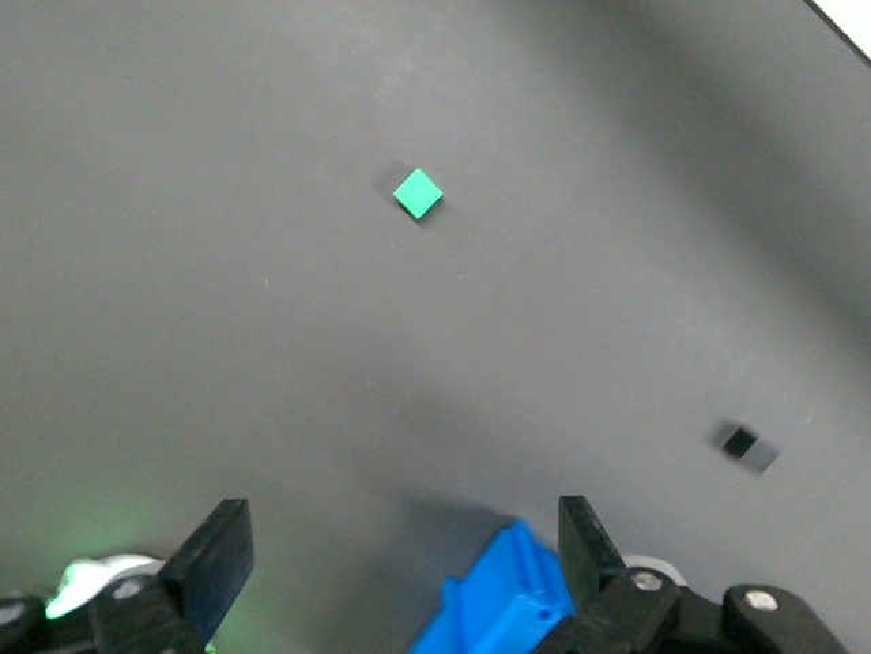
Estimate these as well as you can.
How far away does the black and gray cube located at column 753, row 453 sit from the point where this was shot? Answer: 626 mm
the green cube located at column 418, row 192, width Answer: 38 mm
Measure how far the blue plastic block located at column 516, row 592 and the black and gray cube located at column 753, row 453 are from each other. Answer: 335 mm
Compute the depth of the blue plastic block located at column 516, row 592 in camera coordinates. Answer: 529 mm
